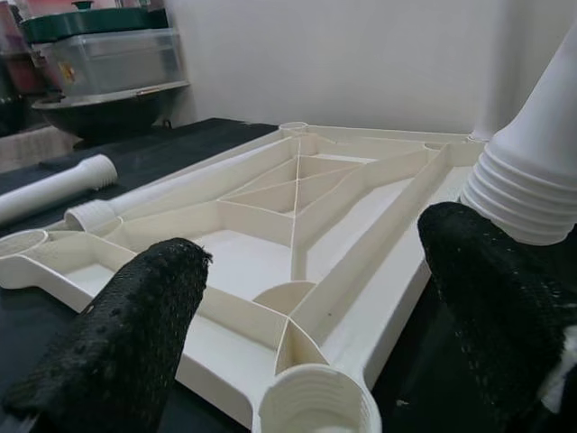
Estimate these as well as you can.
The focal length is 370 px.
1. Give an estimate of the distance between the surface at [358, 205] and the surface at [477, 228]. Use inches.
Approximately 13.8 in.
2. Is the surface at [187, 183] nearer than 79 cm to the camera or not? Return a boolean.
True
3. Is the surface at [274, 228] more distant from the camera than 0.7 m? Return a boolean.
False
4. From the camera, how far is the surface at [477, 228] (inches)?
It's about 3.1 in away.
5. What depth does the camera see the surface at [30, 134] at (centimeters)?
108.3 cm or so.
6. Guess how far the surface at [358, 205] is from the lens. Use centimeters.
It's 42.8 cm away.
